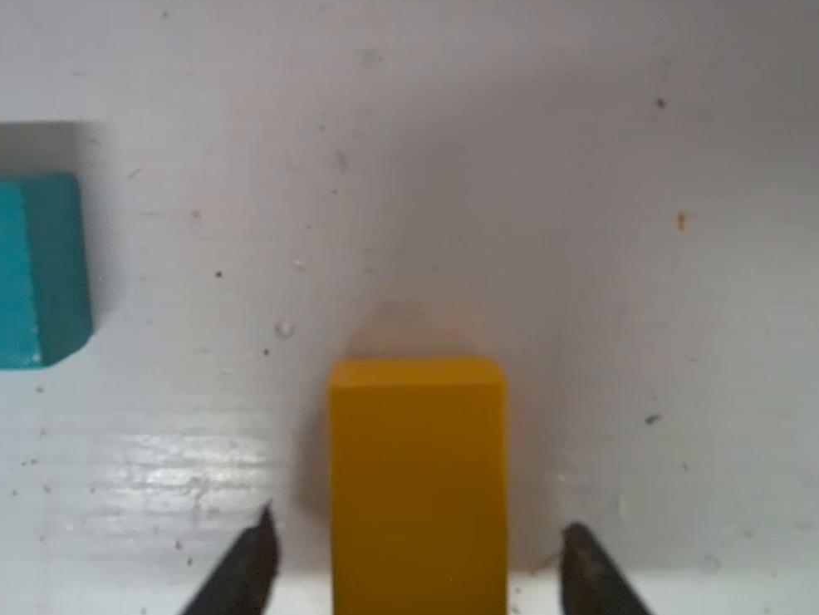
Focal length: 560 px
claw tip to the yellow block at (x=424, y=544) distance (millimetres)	15
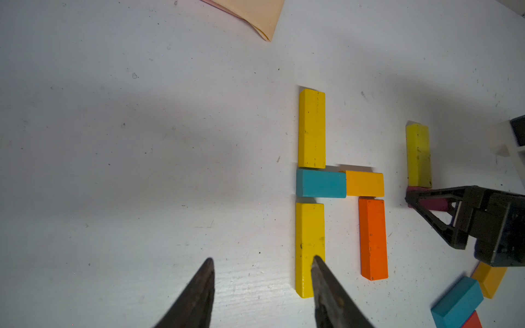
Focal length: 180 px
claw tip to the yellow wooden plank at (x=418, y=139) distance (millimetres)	305
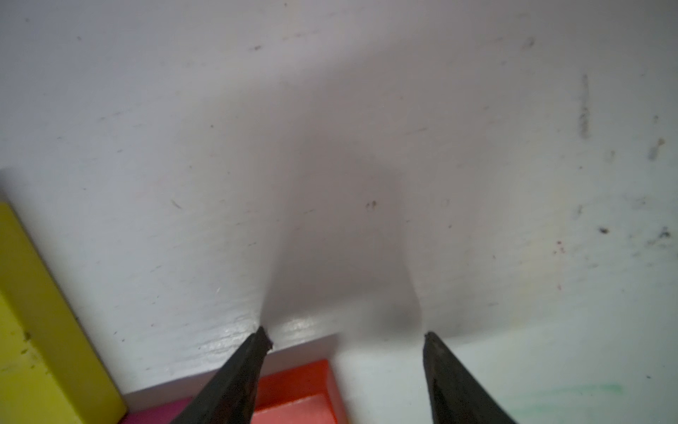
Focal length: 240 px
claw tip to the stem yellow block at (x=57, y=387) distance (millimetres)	99
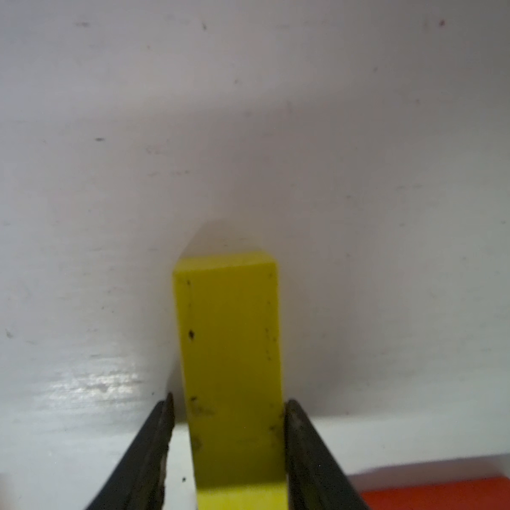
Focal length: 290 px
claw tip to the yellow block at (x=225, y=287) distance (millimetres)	47
